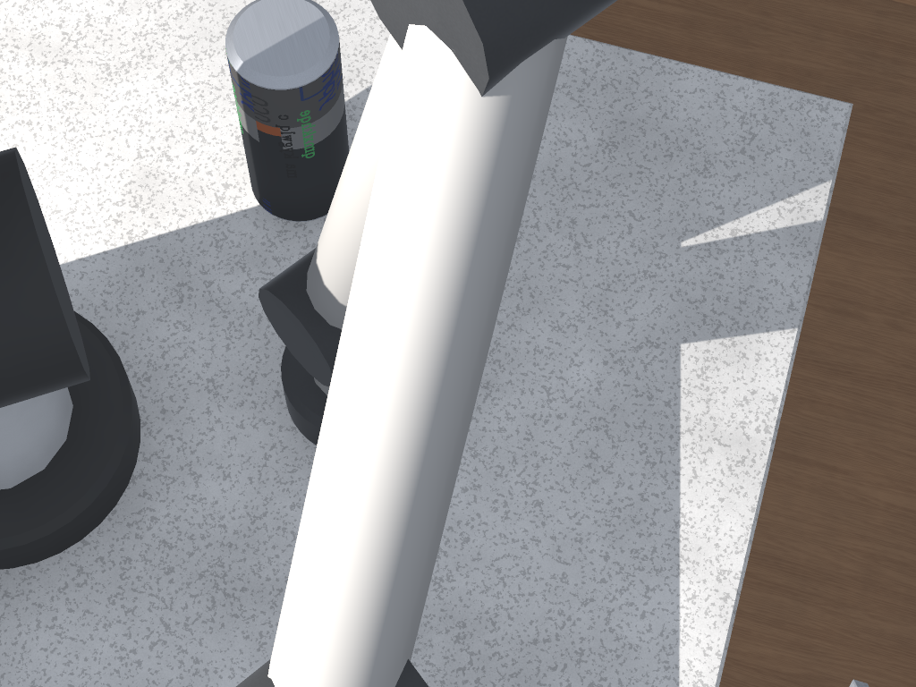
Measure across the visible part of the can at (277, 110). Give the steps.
Actual size ≈ 5.1 cm
Edges: (238, 114), (344, 105)
Apparent size = √((344 - 238)² + (114 - 105)²) = 106 px
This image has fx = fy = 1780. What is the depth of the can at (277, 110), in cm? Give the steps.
Distance from the camera = focal length × actual size / apparent size = 1780 × 5.1 / 106 = 85.6 cm
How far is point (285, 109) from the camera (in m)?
0.834
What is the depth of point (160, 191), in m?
0.943
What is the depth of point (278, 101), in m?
0.827
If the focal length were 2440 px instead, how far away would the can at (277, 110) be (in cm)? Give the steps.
Distance from the camera = focal length × actual size / apparent size = 2440 × 5.1 / 106 = 117.4 cm
